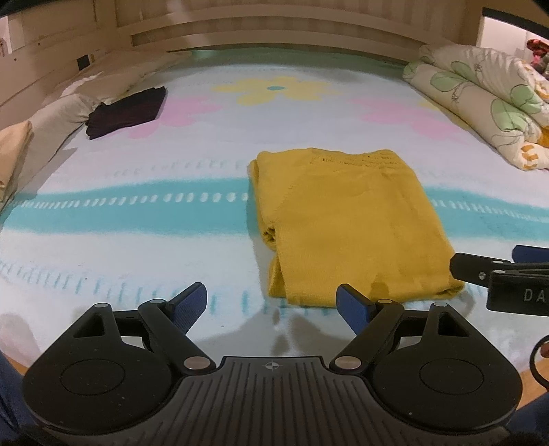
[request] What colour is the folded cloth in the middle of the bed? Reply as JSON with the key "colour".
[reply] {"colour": "yellow"}
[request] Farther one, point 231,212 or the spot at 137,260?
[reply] point 231,212
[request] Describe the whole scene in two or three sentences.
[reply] A folded yellow cloth lies on a bed with a pale, striped and flower-patterned cover, and a small black cloth-like item sits further back on the left. Rolled or bunched patterned fabric lies along the right side, and a wooden frame runs across the far end. Black gripper parts fill the bottom of the view.
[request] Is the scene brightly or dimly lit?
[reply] Brightly lit
